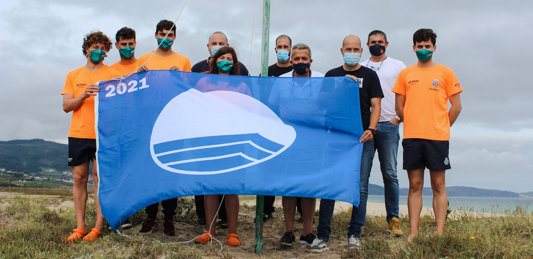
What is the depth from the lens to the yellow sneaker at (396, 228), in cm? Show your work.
Edges: (395, 217), (395, 236)
True size across the view ≈ 27.0 cm
Size in pixels = 236 - 217 = 19 px
Focal length ≈ 380 px
Distance from the camera = focal length × true size / size in pixels = 380 × 27.0 / 19 = 540.0 cm
